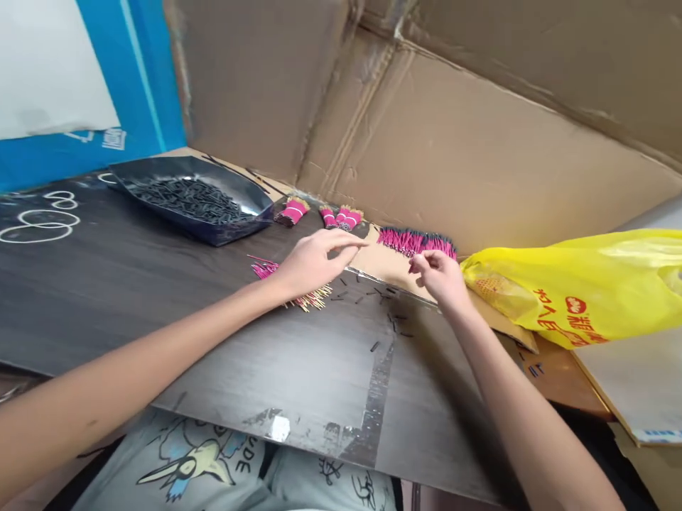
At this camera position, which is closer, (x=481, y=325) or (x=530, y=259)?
(x=481, y=325)

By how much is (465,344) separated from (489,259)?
0.998 feet

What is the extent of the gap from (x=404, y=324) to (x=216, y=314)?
0.266 meters

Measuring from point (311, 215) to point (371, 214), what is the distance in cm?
14.6

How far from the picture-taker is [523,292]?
16.41 inches

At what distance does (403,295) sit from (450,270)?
13.1cm

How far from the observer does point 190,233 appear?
14.22 inches

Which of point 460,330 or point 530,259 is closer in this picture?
point 460,330

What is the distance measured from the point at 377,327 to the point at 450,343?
0.409 feet

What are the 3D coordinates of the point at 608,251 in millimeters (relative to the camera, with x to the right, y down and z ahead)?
(342, -6, 251)

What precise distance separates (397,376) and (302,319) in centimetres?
16.1

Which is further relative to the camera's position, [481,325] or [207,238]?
[207,238]

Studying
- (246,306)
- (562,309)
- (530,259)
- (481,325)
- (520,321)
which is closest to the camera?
(246,306)

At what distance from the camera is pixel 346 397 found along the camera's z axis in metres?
0.255

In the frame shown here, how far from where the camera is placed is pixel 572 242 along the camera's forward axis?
31.1 cm

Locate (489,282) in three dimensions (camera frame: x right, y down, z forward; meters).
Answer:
(0.318, 0.077, 0.449)

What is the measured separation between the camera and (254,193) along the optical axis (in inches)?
16.56

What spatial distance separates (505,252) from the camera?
43.4 centimetres

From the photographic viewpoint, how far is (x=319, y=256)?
0.850 ft

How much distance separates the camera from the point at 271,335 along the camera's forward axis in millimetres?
284

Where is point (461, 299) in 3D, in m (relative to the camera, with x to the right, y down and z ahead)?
(0.155, 0.075, 0.274)

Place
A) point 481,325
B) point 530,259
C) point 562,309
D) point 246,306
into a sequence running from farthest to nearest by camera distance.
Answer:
point 530,259
point 562,309
point 481,325
point 246,306

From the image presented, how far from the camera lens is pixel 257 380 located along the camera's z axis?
0.244 meters
